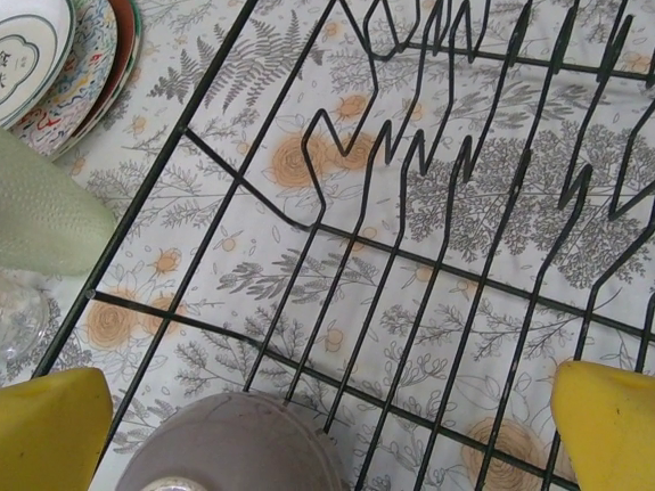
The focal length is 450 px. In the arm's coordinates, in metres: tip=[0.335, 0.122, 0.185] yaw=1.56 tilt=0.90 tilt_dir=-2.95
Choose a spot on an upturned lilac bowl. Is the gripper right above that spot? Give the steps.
Upturned lilac bowl: pixel (231, 451)
Going straight down, the gripper lands at: (404, 408)
Offset right in the image ≈ -0.067 m
Offset up in the image ≈ -0.017 m
Image right, in the arm's axes = (cos(yaw), sin(yaw)) = (cos(1.56), sin(1.56)) = (0.011, 1.000)
Image up, in the arm's axes = (-sin(yaw), cos(yaw)) = (-1.000, 0.011)
Move = offset right × image right + offset up × image up = -0.067 × (0.011, 1.000) + (-0.017) × (-1.000, 0.011) = (0.016, -0.067) m
Target = tip + move = (0.335, 0.122) + (0.016, -0.067) = (0.351, 0.055) m
Distance to move = √(0.016² + (-0.067)²) = 0.069 m
Lined up (within 0.02 m)? 0.069 ≥ 0.02, so no
